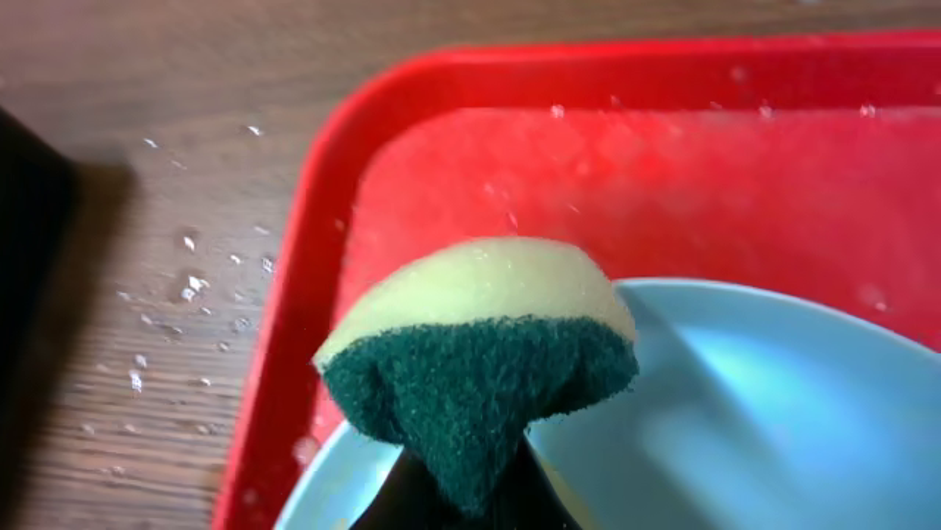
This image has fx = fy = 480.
Question: what's the forward distance to the tray located at (x=727, y=159) from the fingertips along the gripper's pointing direction
Answer: approximately 7.2 cm

Question: Left of the end effector or right of it, where's the plate located at (x=769, y=432)?
Answer: right

Question: Before grasping, in my camera's picture, do I need to go up or down to point straight at the sponge located at (x=481, y=345)?
Answer: up

Question: Give the horizontal offset in the image from the fingertips to the tray located at (x=727, y=159).
Answer: 7.8 cm right

Question: In the approach direction, what's the distance between the fingertips and the plate located at (x=769, y=432)?
Answer: approximately 1.5 cm

Question: The tray located at (x=727, y=159) - up or down from the gripper's centerline in the wrist image?
Answer: up

